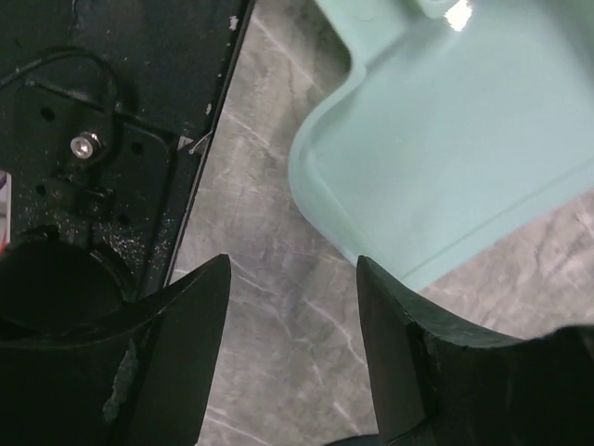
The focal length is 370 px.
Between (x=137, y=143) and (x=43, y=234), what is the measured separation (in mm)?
70

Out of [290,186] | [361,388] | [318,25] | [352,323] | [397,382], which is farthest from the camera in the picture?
[361,388]

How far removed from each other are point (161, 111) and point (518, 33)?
15.7 centimetres

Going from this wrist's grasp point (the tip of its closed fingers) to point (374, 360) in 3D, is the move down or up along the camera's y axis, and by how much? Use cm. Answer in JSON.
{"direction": "down", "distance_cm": 2.3}

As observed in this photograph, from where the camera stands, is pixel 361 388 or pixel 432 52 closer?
pixel 432 52

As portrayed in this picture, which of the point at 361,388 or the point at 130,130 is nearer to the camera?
the point at 130,130

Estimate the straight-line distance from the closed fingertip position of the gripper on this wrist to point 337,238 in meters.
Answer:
0.04

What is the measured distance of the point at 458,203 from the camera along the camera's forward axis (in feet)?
0.61

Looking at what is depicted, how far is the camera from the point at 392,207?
0.19 metres

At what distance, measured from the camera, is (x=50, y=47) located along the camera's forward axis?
0.15 m

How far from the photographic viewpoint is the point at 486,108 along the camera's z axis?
164 mm

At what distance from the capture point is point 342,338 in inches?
9.31

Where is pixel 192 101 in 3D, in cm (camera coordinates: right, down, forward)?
(-5.0, -5.4, 16.4)

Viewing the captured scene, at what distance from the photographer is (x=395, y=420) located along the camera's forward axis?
0.08 meters

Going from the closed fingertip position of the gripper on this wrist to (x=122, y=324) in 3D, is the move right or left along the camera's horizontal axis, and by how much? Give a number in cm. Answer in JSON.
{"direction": "left", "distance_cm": 3.5}

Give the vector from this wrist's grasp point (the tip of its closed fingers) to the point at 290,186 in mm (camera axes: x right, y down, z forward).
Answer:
(-1, -35, 22)

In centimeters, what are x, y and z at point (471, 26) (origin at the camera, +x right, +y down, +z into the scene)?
(6.8, -8.0, 14.8)

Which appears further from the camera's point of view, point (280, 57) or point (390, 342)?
point (280, 57)

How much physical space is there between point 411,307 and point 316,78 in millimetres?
109

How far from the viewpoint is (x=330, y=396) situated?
0.871 ft

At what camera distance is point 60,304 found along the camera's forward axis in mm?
159

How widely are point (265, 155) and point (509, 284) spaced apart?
0.16m

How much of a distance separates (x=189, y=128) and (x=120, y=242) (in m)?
0.07

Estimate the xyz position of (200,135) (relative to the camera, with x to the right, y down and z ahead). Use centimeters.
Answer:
(-4.9, -4.0, 17.2)

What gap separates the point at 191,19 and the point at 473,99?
0.412 feet

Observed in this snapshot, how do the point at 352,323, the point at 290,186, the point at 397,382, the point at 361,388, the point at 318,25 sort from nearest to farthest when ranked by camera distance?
the point at 397,382
the point at 318,25
the point at 290,186
the point at 352,323
the point at 361,388

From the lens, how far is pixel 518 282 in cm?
21.1
